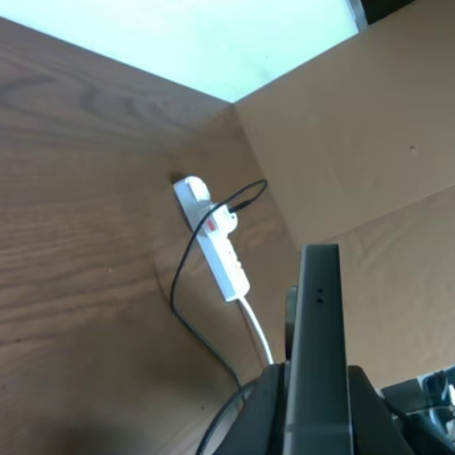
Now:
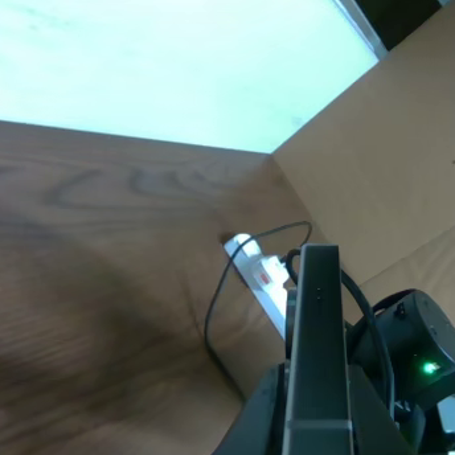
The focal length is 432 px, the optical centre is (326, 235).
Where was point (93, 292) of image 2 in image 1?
[31, 205]
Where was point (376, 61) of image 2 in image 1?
[355, 32]
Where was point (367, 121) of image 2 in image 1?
[336, 90]
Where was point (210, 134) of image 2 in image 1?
[176, 68]
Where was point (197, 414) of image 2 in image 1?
[126, 346]
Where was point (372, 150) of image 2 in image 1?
[336, 120]
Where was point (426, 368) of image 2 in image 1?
moved
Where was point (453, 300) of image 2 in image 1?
[386, 279]
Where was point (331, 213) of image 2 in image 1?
[284, 175]
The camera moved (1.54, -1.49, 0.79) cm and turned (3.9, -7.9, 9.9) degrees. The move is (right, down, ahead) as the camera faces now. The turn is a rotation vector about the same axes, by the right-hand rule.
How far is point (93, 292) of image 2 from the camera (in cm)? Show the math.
Match in image 1: (31, 205)
Lens distortion: small
Without the rotation = (31, 205) rotated by (-3.9, 7.9, -9.9) degrees = (112, 278)
Parallax in x = 112 - 93 = 19 px
Pixels from centre = 112 - 326 = -214 px
Depth = (focal length · move right - pixels from centre · move ahead) / parallax = (432 · 1.54 - (-214) · 0.79) / 19 = (665.28 - (-169.06)) / 19 = 834.34 / 19 = 43.9 cm
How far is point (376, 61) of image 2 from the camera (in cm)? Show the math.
Match in image 1: (355, 32)
Lens distortion: small
Without the rotation = (355, 32) rotated by (-3.9, 7.9, -9.9) degrees = (381, 57)
Parallax in x = 381 - 376 = 5 px, too small to triangulate
Depth ≈ 99.7 cm
